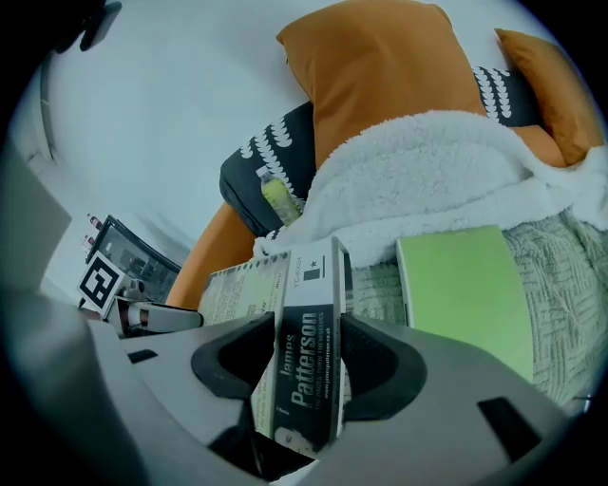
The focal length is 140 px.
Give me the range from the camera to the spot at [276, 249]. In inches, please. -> Approximately 12.0 inches.
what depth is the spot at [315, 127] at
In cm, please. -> Its depth is about 23.2 centimetres.
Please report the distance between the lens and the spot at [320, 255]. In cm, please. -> 11.8 centimetres.
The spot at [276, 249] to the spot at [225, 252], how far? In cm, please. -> Around 24.3 centimetres.
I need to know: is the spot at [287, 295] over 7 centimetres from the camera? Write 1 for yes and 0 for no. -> 1
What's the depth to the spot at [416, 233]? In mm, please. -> Around 161 millimetres.
